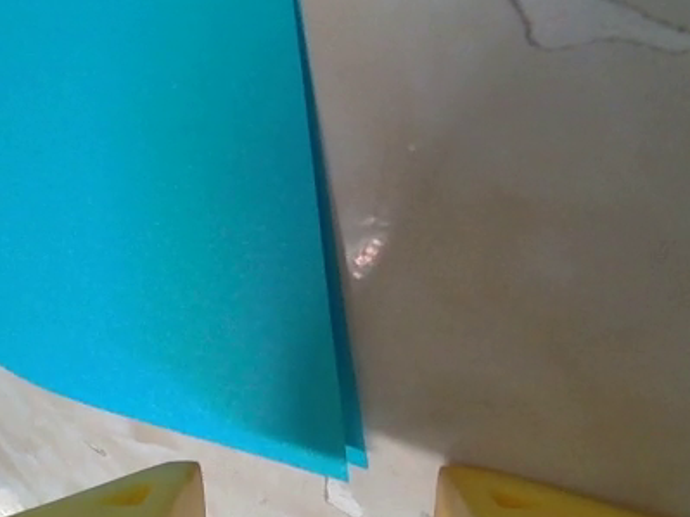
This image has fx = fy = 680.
Prompt: Say the depth of the spot at pixel (623, 114). Measure in meters.
Response: 0.061 meters

Prompt: Find the real distance, not the image one, between the spot at pixel (623, 114) and the spot at pixel (581, 66). Measure in meters.
Response: 0.006 meters

Prompt: From this vantage point, how far off is the spot at pixel (49, 497) in meters?
Response: 0.177 meters

Prompt: Looking at this photo, what's the depth of the spot at pixel (581, 66) in meters?
Response: 0.062 meters

Prompt: Camera distance of the spot at pixel (260, 4) in meters?
Response: 0.078 meters

Prompt: From where this photo was taken, how far away is the spot at pixel (329, 341) in meters?
Response: 0.093 meters

Prompt: how far the spot at pixel (123, 427) from the spot at pixel (260, 4)
Measure in meters.
Response: 0.095 meters

